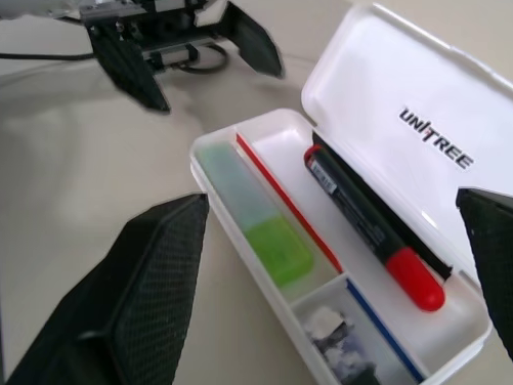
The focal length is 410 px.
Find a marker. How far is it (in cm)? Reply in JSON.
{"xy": [399, 259], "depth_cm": 21.6}
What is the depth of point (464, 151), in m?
0.221
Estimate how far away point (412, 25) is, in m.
0.245
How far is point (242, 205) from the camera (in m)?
0.242
